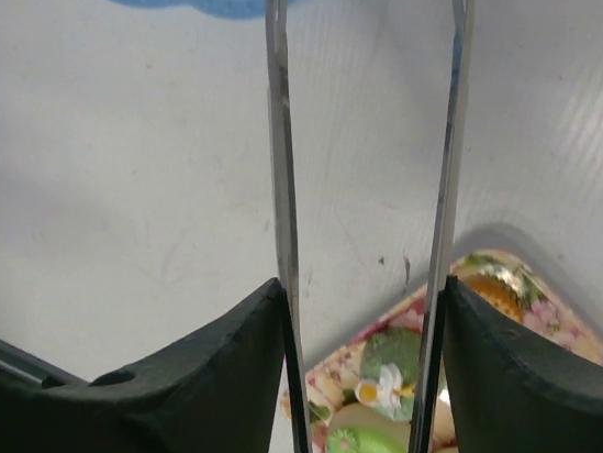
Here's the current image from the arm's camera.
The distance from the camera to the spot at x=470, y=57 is 22.1 cm.
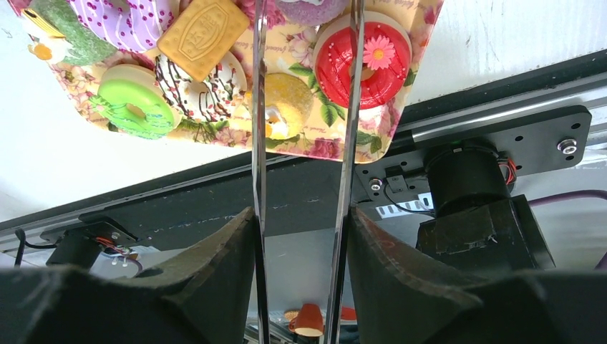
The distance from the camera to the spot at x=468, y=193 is 25.0 cm.
